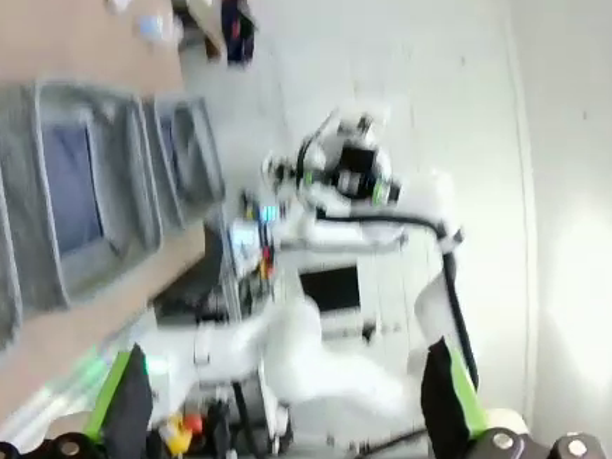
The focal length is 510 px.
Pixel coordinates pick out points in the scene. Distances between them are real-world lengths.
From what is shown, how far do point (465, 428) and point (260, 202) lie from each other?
259.4cm

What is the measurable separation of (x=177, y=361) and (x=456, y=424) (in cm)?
91.9

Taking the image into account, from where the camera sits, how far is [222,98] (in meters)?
3.571

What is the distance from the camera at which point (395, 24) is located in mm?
3393

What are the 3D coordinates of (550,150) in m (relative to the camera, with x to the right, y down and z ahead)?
(1.625, -0.509, 3.079)

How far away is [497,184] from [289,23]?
6.231 ft

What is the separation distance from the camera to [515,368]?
3.847m

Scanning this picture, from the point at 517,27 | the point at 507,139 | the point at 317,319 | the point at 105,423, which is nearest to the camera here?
the point at 105,423

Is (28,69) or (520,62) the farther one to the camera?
(520,62)

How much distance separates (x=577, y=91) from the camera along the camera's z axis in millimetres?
2572

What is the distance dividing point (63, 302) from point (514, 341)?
396.4 centimetres

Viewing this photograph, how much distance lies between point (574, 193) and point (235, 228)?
2081 mm

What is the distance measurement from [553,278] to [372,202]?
2.992 meters

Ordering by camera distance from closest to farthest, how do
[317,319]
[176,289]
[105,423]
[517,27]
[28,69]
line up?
[105,423] < [28,69] < [317,319] < [176,289] < [517,27]

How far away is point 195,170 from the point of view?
100.7 cm

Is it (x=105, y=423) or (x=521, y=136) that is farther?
(x=521, y=136)

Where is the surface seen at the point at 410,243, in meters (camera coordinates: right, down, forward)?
(0.759, 0.101, 3.636)

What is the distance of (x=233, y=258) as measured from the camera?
2086 millimetres

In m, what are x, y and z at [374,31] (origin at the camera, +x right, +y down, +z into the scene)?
(0.502, -1.396, 3.414)

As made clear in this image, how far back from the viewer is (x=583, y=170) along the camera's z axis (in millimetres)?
2682

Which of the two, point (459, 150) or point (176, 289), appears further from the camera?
point (459, 150)

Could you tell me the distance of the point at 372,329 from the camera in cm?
335.1

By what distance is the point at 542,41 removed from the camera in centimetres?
288.4
